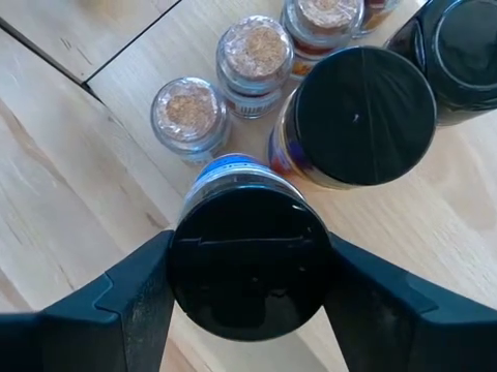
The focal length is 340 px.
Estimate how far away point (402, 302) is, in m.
0.063
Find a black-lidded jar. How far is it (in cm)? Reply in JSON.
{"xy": [468, 39], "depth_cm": 10.8}
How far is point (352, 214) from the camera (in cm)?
21.2
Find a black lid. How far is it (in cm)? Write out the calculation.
Position in the image: (367, 110)
Edge pixels: (296, 115), (435, 115)
Size in the image = 435 - 296 = 139 px
Real size ≈ 4.2 cm
Depth = focal length × real size / size in the image = 340 × 4.2 / 139 = 10.3 cm
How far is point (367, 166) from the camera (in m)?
0.104
